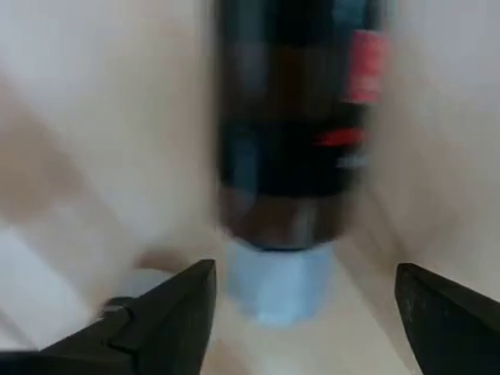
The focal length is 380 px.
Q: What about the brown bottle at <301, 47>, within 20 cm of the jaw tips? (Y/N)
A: Y.
